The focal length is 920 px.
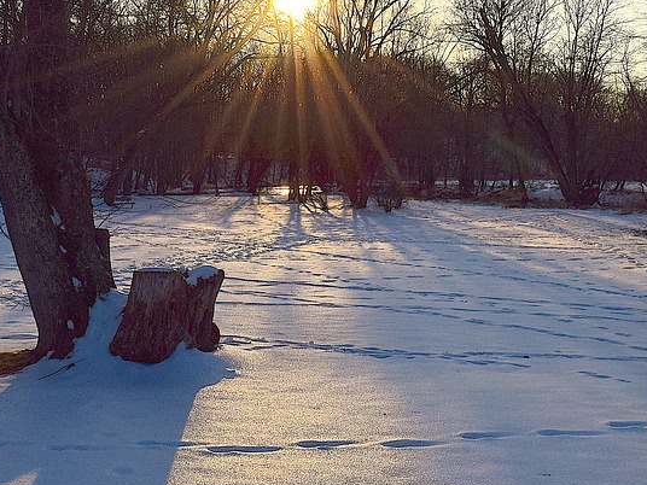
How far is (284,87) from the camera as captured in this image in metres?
42.1

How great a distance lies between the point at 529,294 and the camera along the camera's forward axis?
1288cm

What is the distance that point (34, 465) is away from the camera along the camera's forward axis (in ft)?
16.9

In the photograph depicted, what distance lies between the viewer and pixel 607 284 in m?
14.4

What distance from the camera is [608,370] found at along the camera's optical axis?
799cm

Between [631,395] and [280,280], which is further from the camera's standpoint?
[280,280]

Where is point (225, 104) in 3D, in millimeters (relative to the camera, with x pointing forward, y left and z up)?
(42916, 4665, 6508)

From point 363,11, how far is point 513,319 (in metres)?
36.1

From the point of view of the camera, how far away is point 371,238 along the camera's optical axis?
22.8 metres

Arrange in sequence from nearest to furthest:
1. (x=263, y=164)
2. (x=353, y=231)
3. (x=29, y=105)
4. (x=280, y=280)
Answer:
(x=29, y=105) < (x=280, y=280) < (x=353, y=231) < (x=263, y=164)

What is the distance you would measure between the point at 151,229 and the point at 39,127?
17.4 metres

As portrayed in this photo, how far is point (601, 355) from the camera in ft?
28.5

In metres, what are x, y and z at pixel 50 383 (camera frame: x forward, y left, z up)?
(6.93, 2.10, -1.08)

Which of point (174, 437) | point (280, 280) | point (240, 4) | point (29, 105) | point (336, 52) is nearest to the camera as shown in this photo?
point (174, 437)

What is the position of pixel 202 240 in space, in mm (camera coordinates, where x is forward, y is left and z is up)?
(21291, 2853, 44)

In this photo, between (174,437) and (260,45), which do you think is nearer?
(174,437)

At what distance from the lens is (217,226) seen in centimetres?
2618

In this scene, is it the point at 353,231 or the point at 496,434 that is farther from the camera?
the point at 353,231

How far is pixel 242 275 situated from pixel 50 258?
722 cm

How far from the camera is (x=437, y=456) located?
5.48m

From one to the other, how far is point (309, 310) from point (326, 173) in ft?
116

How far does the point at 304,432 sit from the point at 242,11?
27.2 m

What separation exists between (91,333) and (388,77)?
3235cm
